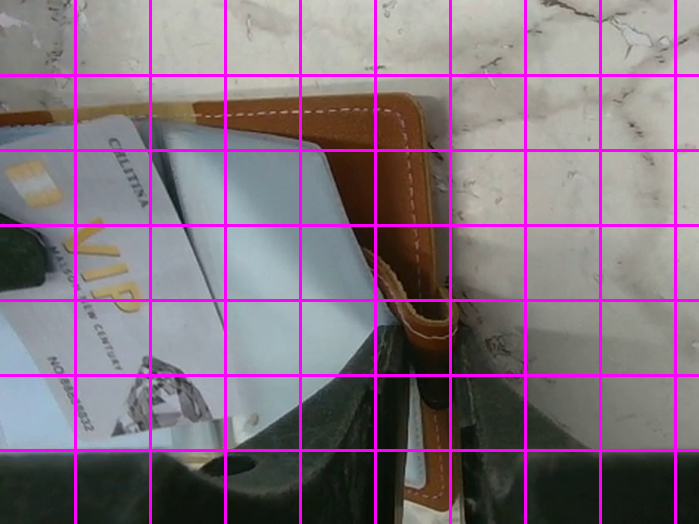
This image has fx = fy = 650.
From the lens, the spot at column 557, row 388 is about 5.6 in away.
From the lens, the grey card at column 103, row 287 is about 6.9 in away.
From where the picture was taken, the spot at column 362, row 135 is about 5.5 in away.
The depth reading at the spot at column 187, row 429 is 7.4 in.
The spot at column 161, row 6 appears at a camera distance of 6.3 in.
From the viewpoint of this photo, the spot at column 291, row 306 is 6.3 in away.
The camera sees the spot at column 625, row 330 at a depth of 5.1 in.
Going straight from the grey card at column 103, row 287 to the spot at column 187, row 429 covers 1.8 in.
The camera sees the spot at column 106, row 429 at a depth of 7.6 in.
